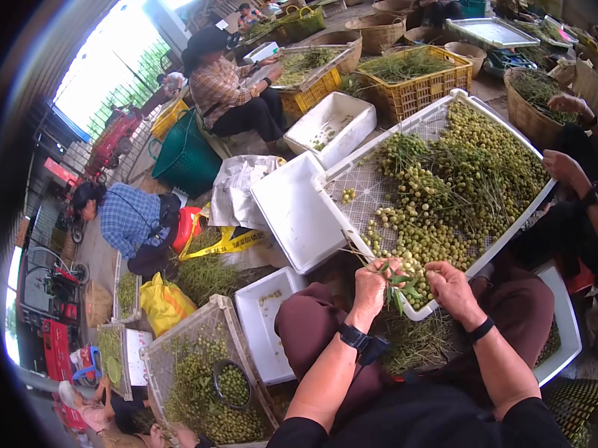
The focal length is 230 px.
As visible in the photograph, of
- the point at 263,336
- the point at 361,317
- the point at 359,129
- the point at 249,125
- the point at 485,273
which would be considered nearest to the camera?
the point at 361,317

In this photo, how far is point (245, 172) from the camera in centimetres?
108.6

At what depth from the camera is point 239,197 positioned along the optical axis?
1077 millimetres

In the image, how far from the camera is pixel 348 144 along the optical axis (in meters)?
1.16

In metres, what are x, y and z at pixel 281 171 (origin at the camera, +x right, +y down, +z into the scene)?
(-0.086, -0.243, 1.056)

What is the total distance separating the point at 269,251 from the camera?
1.18 metres

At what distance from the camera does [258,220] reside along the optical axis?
1139 mm

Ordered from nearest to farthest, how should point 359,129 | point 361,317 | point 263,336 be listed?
point 361,317 → point 263,336 → point 359,129

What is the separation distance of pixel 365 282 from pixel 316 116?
1.13 m

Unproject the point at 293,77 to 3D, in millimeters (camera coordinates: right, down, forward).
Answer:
(-78, -968, 1291)

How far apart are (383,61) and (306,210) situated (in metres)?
0.96

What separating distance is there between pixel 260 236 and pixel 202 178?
0.81 m

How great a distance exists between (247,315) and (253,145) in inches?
48.01

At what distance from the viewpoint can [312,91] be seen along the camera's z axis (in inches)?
53.58

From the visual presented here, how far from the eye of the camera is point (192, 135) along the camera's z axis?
4.658 ft

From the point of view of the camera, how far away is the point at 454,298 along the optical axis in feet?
1.11

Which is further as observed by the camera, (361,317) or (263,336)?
(263,336)

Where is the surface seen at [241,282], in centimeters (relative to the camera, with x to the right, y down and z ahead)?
(-31.1, 29.8, 115.2)

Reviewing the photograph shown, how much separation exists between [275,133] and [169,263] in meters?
1.02

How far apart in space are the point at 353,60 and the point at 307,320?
6.221ft

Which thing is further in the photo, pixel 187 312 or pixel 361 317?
pixel 187 312

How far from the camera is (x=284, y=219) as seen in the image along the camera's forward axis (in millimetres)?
1085
